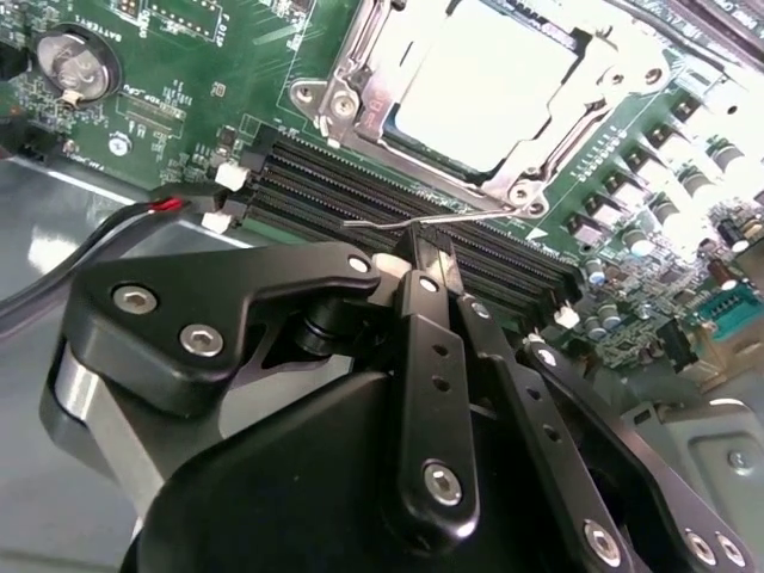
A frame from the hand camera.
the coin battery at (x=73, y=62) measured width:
2.3 centimetres
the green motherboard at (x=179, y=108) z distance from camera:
15.4 centimetres
